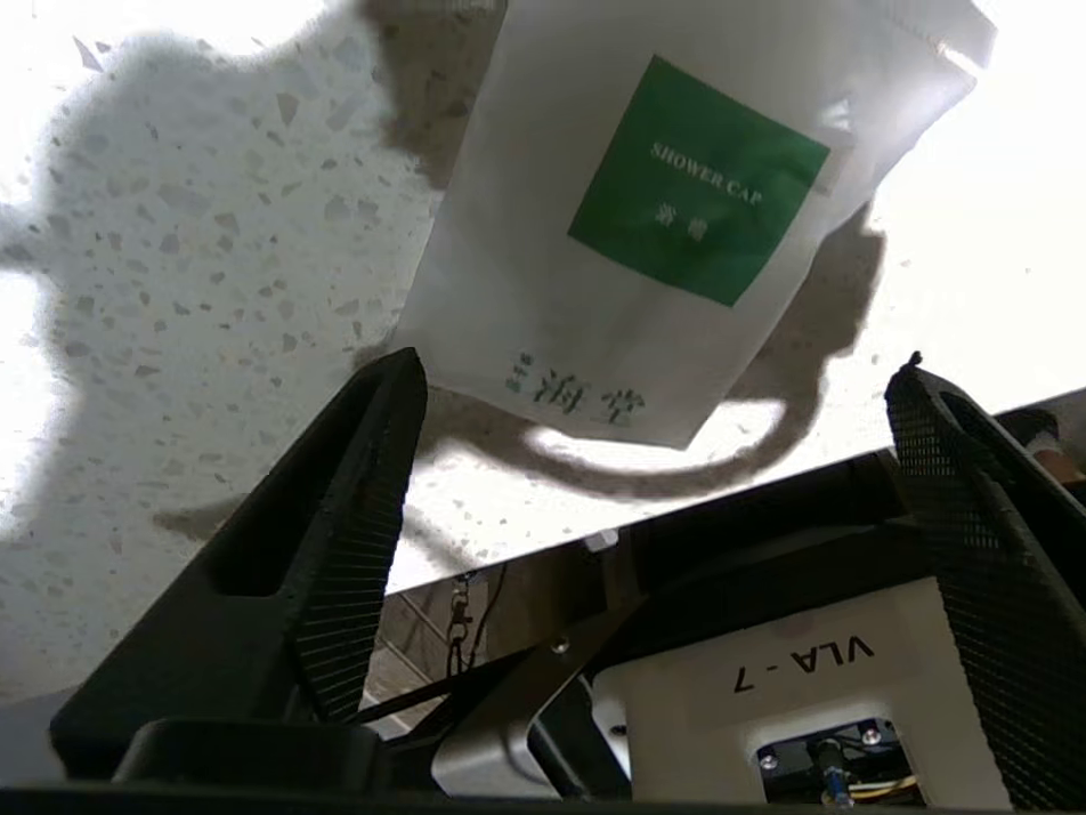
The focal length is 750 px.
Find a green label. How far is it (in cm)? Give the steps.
Position in the image: (706, 172)
Edges: (649, 276), (741, 104)
Size in pixels = √((741 − 649)² + (276 − 104)²) = 195 px
True size ≈ 2.7 cm
Distance from the camera = focal length × true size ÷ size in pixels = 750 × 2.7 ÷ 195 = 10.4 cm
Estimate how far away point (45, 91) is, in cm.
11.2
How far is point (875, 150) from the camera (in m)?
0.106
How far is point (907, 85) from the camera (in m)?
0.104
